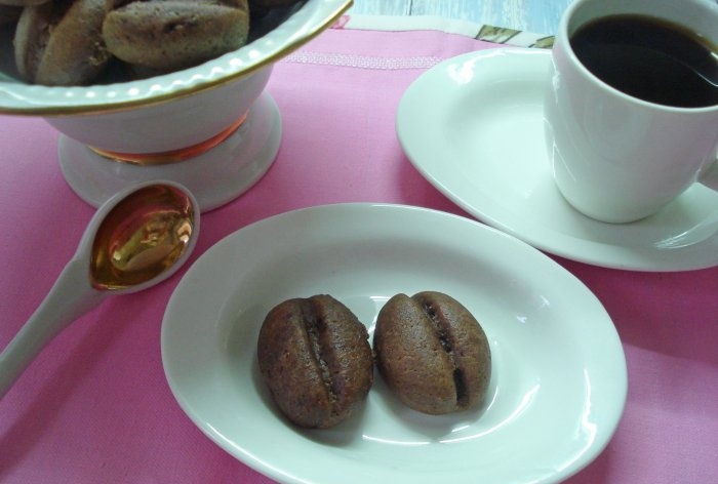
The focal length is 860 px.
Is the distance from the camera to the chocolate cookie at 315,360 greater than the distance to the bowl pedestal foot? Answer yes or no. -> no
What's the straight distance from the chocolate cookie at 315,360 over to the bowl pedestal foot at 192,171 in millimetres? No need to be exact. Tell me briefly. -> Looks like 103 millimeters.
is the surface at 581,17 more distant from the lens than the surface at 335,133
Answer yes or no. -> no
